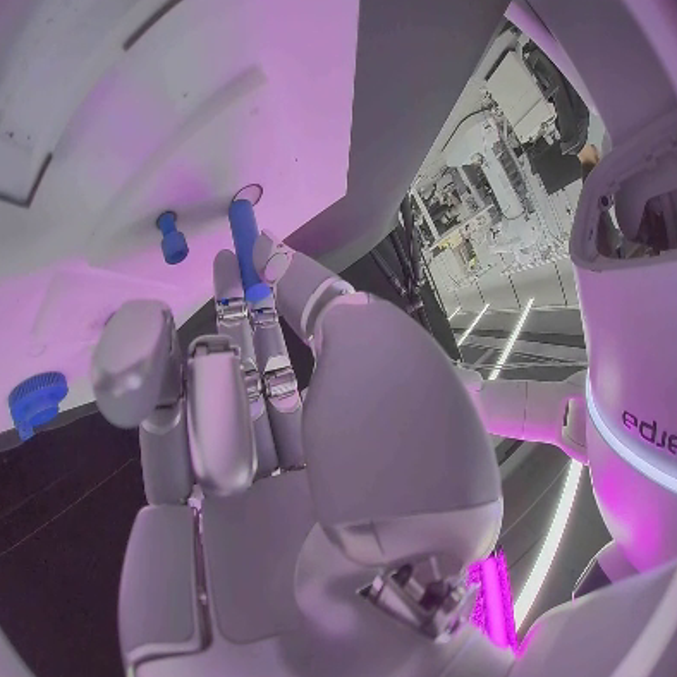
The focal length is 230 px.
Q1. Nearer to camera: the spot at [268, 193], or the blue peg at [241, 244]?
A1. The blue peg at [241, 244]

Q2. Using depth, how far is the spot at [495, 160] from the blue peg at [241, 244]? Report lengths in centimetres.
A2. 271.4 cm

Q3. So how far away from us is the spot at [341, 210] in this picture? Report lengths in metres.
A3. 0.264 m

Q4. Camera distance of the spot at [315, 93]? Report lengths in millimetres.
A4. 94 mm

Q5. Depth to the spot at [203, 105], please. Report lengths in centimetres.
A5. 6.2 cm

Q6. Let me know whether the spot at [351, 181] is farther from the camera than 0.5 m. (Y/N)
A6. N

